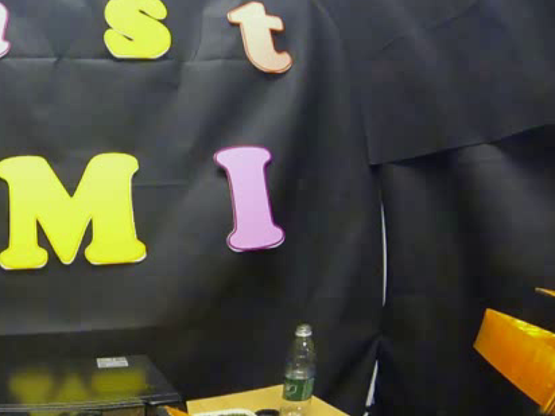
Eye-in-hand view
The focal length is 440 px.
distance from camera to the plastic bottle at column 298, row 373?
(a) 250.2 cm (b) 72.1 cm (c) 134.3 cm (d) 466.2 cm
b
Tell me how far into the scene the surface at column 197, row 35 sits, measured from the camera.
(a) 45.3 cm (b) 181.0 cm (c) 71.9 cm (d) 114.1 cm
d
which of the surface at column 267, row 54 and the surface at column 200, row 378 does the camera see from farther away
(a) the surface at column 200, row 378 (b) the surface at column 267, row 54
b
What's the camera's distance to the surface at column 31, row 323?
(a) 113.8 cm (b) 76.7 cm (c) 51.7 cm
b
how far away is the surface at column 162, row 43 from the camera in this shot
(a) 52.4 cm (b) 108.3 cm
b
